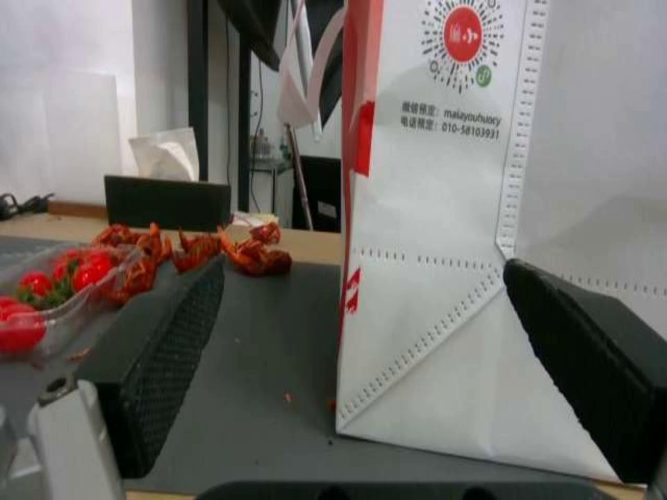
Check whether the spot at x=549, y=186 lies at a greater depth than the spot at x=96, y=391.
a. Yes b. No

a. Yes

How far back from the lens is the spot at x=531, y=381?
a. 0.193 meters b. 0.403 meters

a. 0.193 meters

Could you estimate how far the spot at x=264, y=403 is from the camera?
a. 0.059 meters b. 0.028 meters c. 0.252 meters d. 0.121 meters

c. 0.252 meters

I want the depth gap: how far behind the spot at x=127, y=212 is the spot at x=326, y=219?
a. 0.389 meters b. 0.682 meters c. 2.102 meters d. 1.197 meters

c. 2.102 meters

From the camera, how far is the spot at x=251, y=464?
a. 0.400 meters b. 0.202 meters

b. 0.202 meters

So how far is the spot at x=127, y=212 from the spot at x=251, y=464?
a. 0.230 meters b. 0.379 meters c. 1.032 meters d. 0.626 meters

d. 0.626 meters

